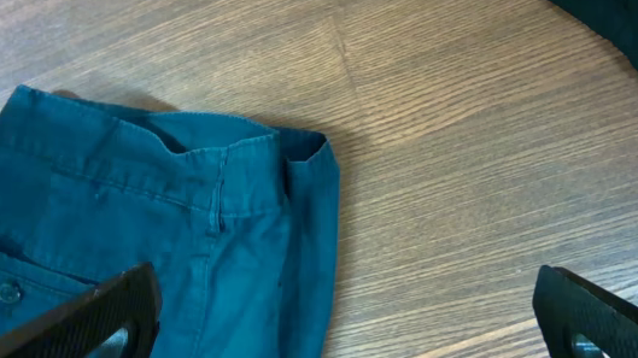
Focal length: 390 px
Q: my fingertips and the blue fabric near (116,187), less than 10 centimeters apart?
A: No.
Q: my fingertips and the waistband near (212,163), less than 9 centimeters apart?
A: No.
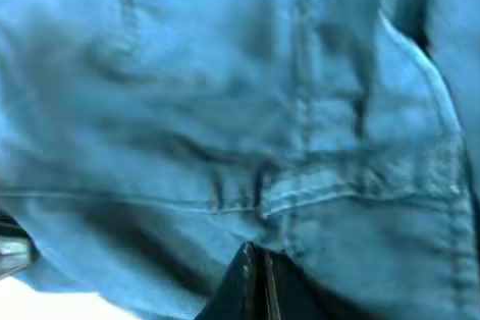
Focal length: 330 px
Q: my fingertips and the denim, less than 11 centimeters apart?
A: Yes.
